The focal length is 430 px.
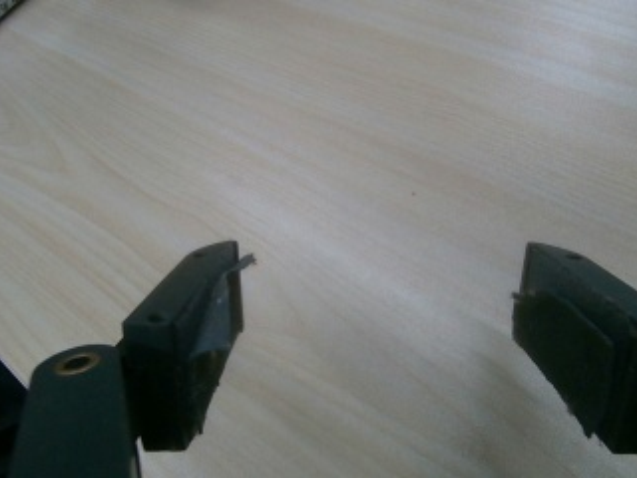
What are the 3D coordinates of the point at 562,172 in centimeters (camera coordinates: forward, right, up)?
(14.2, 8.3, 2.3)

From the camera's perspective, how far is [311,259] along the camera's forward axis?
146 millimetres

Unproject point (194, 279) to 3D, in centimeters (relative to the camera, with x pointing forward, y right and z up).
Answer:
(7.8, -2.2, -0.7)

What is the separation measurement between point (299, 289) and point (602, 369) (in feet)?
0.299

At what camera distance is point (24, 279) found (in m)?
0.166

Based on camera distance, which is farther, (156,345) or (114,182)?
(114,182)

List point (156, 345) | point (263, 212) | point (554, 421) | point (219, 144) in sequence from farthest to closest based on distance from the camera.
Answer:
point (219, 144)
point (263, 212)
point (554, 421)
point (156, 345)

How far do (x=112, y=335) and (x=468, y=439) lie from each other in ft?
0.378

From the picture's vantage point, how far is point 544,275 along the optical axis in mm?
83

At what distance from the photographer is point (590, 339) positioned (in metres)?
0.069

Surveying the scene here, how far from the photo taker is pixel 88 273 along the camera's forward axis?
0.162 meters

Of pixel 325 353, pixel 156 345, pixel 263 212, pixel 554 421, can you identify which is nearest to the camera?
pixel 156 345

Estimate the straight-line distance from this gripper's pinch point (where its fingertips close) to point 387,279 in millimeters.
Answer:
27

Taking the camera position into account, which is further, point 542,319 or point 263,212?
point 263,212

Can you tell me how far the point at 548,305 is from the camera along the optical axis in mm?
81

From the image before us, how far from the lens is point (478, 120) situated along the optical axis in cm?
15.9

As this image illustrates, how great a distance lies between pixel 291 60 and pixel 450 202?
101 mm

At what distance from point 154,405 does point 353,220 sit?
0.315 feet

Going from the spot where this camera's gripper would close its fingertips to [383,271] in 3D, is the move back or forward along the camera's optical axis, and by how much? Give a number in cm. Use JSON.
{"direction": "forward", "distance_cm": 2.7}

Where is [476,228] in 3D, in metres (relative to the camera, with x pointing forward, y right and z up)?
(0.139, 0.052, 0.004)

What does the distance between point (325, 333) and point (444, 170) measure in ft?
0.233

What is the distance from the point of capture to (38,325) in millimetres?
155

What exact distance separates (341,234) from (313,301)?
0.025 meters

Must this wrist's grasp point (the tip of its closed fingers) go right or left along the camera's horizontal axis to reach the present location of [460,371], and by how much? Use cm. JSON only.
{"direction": "right", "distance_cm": 2.6}

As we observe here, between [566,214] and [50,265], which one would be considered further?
[50,265]

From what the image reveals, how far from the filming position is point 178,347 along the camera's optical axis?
65mm

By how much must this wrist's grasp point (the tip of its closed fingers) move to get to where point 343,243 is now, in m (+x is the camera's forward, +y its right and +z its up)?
(0.035, -0.006, 0.005)
